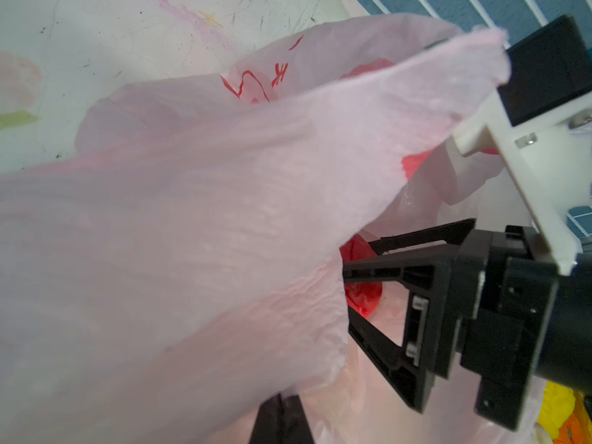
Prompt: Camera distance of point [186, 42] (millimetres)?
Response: The depth is 222 millimetres.

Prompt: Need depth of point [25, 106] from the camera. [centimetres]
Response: It's roughly 14.6 centimetres from the lens.

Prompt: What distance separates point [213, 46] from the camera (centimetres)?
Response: I'd estimate 23.6 centimetres.

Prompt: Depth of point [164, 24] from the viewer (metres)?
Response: About 0.215 metres.

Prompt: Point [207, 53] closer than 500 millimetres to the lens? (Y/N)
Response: Y.

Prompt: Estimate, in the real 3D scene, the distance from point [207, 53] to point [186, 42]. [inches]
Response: Around 0.7 inches.

